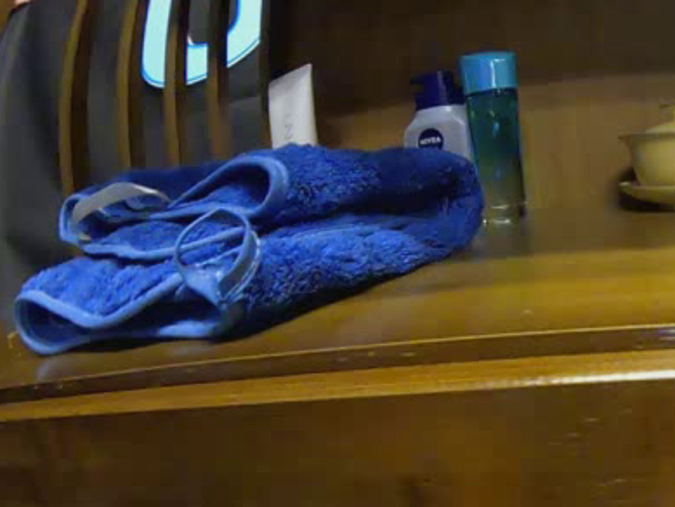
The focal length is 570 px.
(1) Find the depth of the small white bottle at (438, 120). (in cm) Number only.
Solution: 41.4
(2) Camera distance of the surface at (384, 44)? (in cm) Number only.
Solution: 48.9
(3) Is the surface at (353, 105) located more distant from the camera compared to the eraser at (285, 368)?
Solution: Not in the image
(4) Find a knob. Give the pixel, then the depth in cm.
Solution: Knob not visible
(5) Check which of the surface at (339, 452) and the surface at (576, 231) is farther from the camera.
Solution: surface at (576, 231)
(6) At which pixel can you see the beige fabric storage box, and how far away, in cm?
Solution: Not found
(7) From this vantage point, how far off is the white tube at (292, 106)? (in cm) Number only.
Solution: 44.7
